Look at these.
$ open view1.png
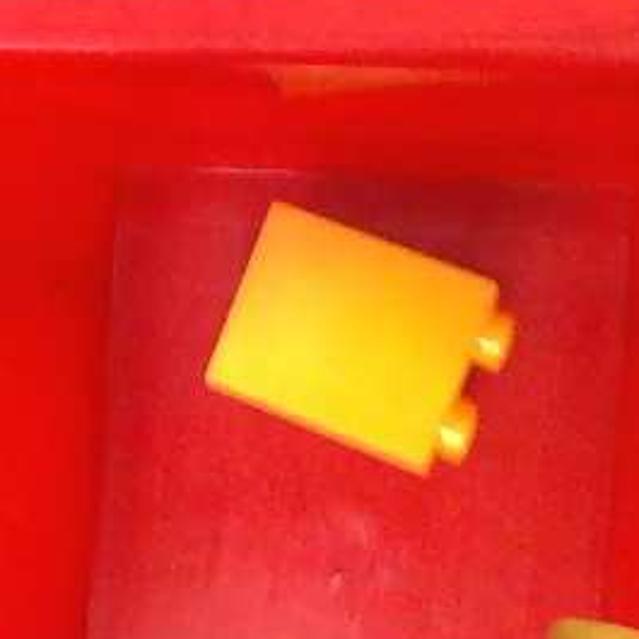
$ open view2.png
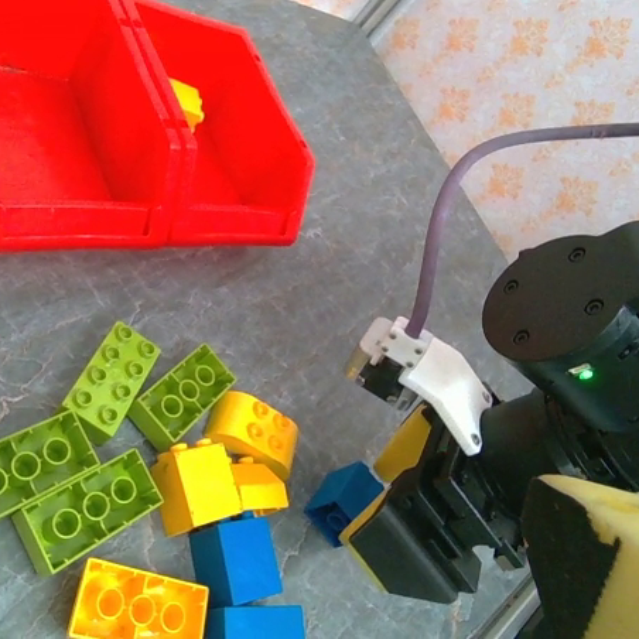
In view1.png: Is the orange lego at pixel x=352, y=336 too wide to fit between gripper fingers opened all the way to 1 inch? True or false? true
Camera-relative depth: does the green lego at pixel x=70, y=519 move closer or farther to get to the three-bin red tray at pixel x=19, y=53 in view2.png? farther
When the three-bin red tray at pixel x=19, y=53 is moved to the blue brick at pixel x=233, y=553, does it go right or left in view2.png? right
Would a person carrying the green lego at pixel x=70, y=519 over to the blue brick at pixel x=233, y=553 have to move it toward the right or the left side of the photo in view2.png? right
